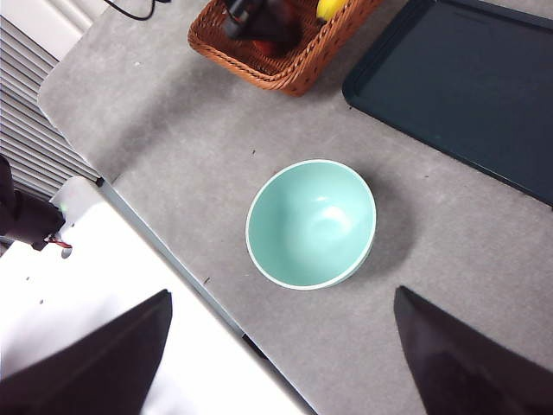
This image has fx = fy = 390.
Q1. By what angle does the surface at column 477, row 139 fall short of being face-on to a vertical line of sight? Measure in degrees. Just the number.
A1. 1

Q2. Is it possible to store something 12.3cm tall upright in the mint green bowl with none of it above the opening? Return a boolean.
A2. false

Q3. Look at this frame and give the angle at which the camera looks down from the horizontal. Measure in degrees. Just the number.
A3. 58

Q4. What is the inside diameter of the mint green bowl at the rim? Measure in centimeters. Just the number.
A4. 10.9

